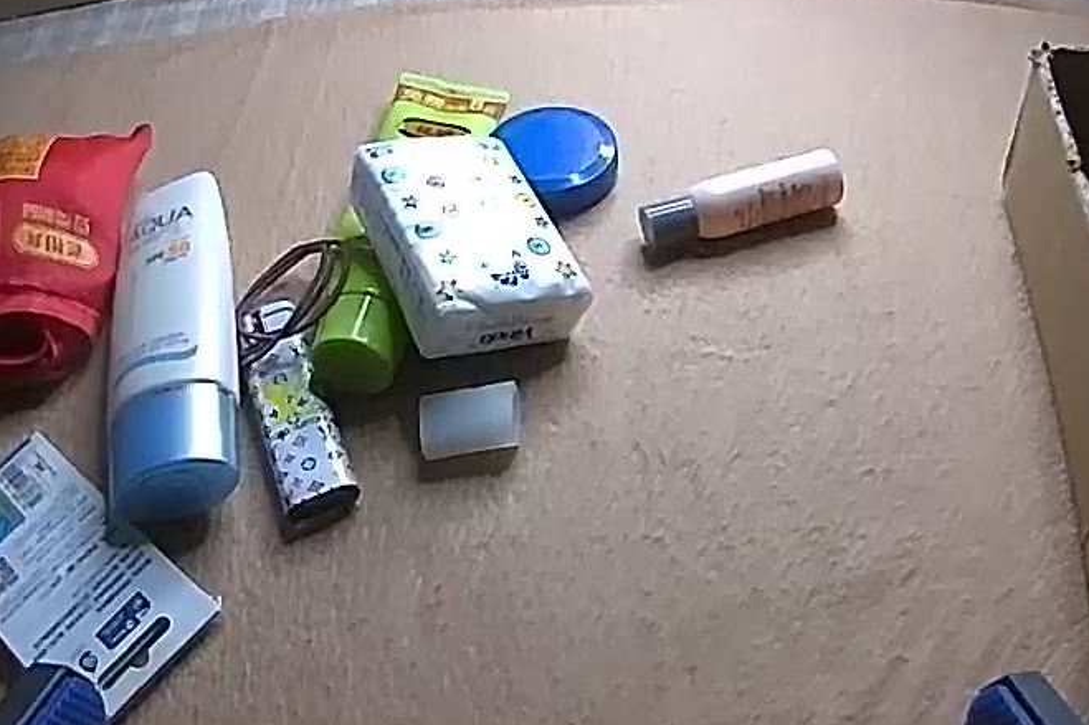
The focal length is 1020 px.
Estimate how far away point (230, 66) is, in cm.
44.7
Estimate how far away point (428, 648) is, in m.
0.267
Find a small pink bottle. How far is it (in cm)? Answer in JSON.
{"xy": [742, 199], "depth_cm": 33.6}
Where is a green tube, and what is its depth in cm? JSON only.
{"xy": [362, 319], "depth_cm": 30.9}
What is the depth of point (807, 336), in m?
0.318
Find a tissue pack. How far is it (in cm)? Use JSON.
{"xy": [470, 248], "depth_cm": 30.1}
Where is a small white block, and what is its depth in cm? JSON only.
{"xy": [470, 421], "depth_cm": 29.6}
